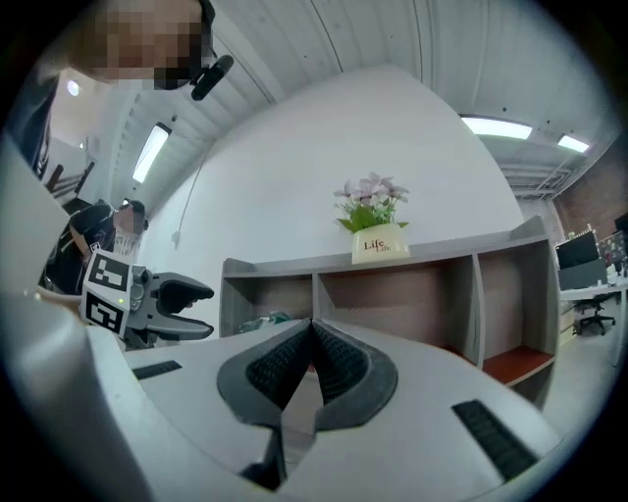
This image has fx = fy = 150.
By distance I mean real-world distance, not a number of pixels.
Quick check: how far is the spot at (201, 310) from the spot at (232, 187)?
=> About 26.8 in apart.
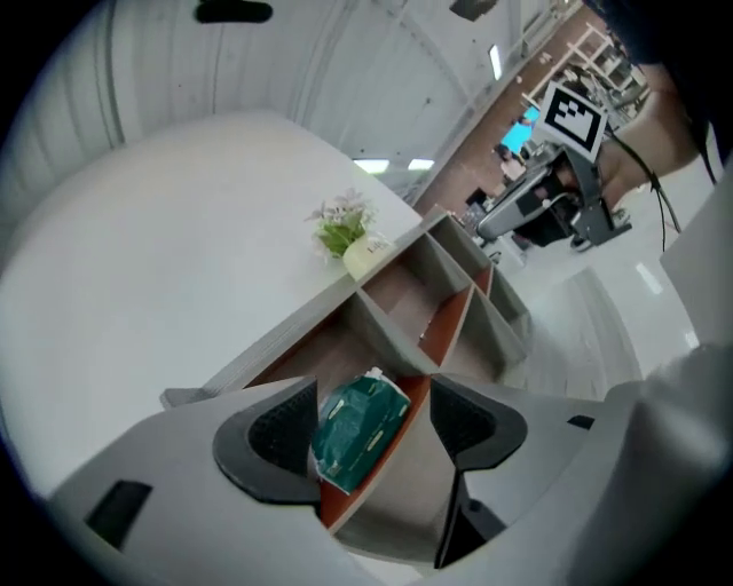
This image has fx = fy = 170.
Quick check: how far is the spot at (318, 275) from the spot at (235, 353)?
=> About 9.4 in apart.
